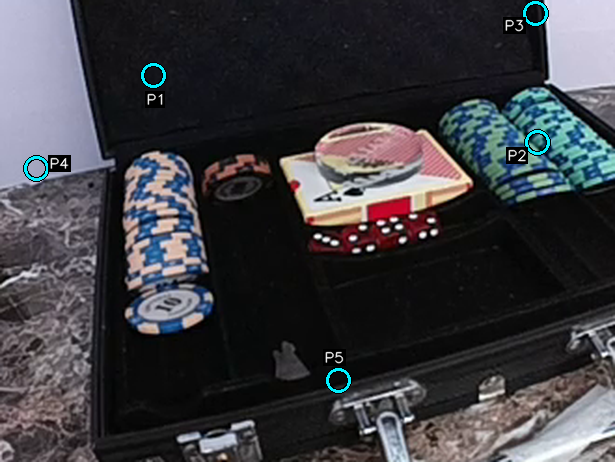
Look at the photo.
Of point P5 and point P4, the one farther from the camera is point P4.
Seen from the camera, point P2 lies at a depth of 348mm.
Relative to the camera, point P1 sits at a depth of 360mm.
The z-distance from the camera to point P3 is 393mm.
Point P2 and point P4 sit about 359mm from each other.
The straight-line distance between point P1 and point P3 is 251mm.
